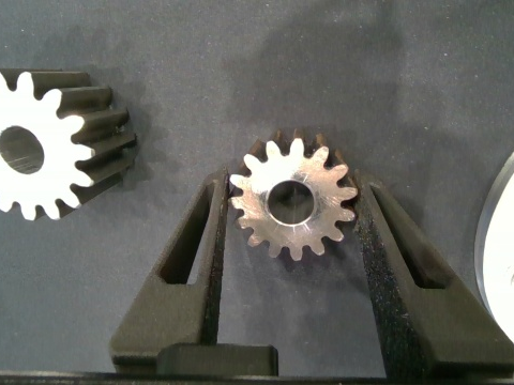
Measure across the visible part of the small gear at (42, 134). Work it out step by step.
True span ≈ 4.5 cm
Opposite edges: (40, 206), (44, 71)
Apparent span = sqrt((44 - 40)^2 + (206 - 71)^2) = 135 px
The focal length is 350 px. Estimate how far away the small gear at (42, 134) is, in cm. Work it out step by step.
Distance from the camera = focal length * true span / apparent span = 350 * 4.5 / 135 = 11.7 cm
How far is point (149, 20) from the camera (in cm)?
12.5
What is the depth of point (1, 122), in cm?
11.1
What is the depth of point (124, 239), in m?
0.155
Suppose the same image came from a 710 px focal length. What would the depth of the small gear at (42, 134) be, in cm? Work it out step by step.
Distance from the camera = focal length * true span / apparent span = 710 * 4.5 / 135 = 23.7 cm
